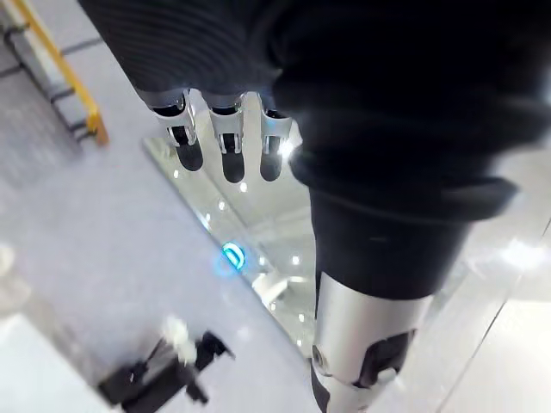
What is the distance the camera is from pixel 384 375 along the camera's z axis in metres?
0.092

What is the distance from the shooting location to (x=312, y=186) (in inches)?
2.65

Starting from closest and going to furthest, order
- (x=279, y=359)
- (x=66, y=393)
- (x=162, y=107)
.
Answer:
(x=162, y=107), (x=66, y=393), (x=279, y=359)

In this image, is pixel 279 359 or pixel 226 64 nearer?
pixel 226 64

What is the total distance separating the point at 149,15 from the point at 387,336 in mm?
109

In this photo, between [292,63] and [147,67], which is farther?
[147,67]

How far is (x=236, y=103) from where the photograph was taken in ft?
0.427

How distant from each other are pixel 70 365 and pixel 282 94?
1.357 feet

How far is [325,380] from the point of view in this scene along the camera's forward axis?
0.101 metres

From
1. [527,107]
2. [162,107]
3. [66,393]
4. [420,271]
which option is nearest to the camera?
[527,107]

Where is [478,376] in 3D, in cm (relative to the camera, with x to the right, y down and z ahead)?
(54.2, 45.4, 72.7)

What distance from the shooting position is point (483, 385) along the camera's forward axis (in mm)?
726

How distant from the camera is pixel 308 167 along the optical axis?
0.066m

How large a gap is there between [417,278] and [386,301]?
0.011 metres

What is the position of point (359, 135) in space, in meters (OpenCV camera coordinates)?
(0.016, -0.017, 0.055)

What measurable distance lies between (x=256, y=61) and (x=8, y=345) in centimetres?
40.5

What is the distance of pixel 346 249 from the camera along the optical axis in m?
0.070

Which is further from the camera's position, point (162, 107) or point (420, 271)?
point (162, 107)

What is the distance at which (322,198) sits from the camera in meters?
0.067

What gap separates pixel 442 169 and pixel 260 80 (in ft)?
0.167

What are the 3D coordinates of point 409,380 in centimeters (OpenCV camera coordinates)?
(31.7, 42.2, 66.1)

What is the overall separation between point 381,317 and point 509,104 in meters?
0.059

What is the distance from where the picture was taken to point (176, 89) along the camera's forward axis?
0.096 metres
